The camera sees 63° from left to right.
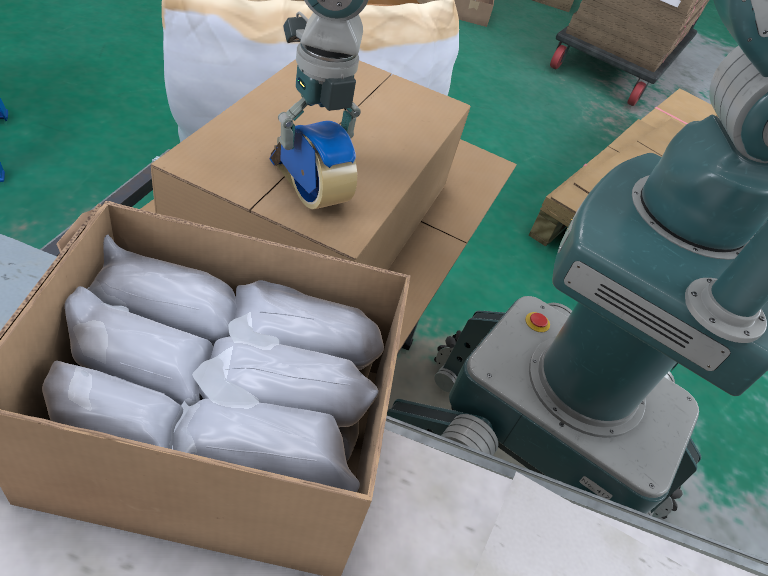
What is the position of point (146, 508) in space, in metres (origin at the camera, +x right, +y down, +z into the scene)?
(-0.187, 0.174, 0.491)

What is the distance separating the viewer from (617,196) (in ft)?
2.668

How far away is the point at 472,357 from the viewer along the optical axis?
3.531 feet

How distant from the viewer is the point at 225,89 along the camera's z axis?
1469 millimetres

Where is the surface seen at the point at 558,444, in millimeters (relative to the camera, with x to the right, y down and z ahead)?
(283, 254, 1012)

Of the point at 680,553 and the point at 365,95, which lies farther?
the point at 365,95

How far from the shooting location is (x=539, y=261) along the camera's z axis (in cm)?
199.7

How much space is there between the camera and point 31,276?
693mm

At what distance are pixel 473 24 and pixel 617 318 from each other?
9.094 feet

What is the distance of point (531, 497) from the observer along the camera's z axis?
625 millimetres

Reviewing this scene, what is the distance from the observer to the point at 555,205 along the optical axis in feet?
6.308

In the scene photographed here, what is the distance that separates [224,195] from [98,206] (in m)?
0.235

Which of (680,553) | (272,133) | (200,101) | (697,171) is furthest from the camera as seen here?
(200,101)

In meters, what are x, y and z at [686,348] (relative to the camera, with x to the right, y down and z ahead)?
(0.347, 0.069, 0.715)

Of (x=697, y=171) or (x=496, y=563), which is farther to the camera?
(x=697, y=171)

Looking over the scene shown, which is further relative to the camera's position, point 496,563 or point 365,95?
point 365,95

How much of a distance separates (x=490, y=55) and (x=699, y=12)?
1023mm

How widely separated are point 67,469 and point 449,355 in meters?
1.091

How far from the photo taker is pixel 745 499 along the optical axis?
153.3cm

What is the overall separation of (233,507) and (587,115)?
2.640 metres

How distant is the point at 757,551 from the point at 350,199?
1331 mm

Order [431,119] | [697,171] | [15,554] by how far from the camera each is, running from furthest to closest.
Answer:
1. [431,119]
2. [697,171]
3. [15,554]

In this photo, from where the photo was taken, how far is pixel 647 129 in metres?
2.337
